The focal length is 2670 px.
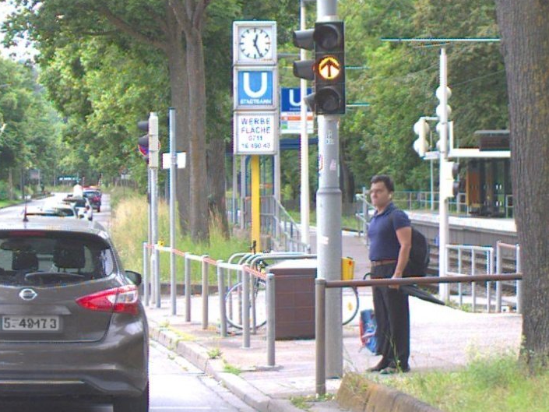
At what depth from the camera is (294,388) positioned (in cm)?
2297

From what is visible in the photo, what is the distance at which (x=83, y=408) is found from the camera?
18659 mm

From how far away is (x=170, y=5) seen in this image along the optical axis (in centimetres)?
6120

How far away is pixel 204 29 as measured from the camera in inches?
2416

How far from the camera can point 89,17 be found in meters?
59.8

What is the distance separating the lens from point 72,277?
1800cm

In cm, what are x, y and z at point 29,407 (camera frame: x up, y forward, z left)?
(-139, 1842, 170)

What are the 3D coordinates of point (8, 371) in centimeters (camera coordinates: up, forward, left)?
(-110, 1769, 177)

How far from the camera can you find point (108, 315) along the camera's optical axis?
58.6ft

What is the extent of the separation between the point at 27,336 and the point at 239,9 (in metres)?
41.0

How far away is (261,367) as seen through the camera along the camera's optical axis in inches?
1010

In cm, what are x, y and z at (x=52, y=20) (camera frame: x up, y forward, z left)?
(414, 5987, 499)

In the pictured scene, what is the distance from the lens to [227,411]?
2080 cm
